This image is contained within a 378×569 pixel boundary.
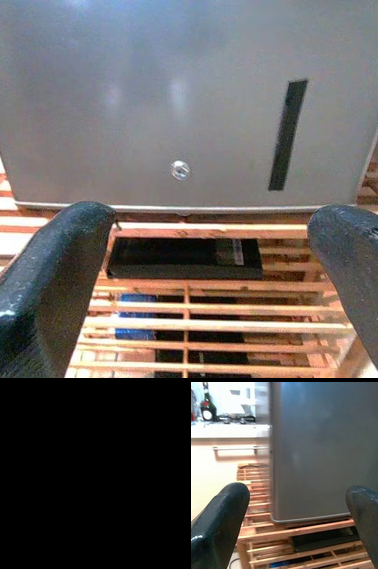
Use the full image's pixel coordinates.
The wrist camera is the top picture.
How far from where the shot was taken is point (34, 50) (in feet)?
0.896

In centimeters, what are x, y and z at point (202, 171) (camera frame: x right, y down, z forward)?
(1.4, -1.7, 32.8)

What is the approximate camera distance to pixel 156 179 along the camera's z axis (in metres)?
0.333

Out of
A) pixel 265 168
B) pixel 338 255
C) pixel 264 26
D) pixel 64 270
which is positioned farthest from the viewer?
pixel 265 168

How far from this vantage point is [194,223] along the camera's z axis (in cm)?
35.5

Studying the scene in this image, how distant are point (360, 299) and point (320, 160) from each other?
0.265 m

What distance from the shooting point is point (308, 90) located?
28.4cm

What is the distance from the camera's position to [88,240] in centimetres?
8.3

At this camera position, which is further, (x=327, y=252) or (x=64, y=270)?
(x=327, y=252)

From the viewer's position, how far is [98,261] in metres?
0.095

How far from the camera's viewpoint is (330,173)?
33.1 cm

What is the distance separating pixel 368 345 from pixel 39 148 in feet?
1.049

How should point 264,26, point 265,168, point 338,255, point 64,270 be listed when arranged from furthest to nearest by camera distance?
point 265,168, point 264,26, point 338,255, point 64,270

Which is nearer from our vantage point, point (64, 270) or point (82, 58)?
point (64, 270)

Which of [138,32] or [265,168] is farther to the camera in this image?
[265,168]

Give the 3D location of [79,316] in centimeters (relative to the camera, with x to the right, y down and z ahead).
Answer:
(-2.8, 3.2, 8.1)

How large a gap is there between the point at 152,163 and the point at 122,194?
51 mm

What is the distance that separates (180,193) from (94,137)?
10.5 cm

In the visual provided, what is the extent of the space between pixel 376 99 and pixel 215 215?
0.631 ft

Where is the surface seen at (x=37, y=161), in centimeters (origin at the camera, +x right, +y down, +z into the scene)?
(-15.7, -2.8, 32.8)

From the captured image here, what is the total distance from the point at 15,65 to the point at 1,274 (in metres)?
0.275

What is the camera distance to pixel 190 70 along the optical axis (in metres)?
0.277

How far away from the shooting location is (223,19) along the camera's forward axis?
0.256 m
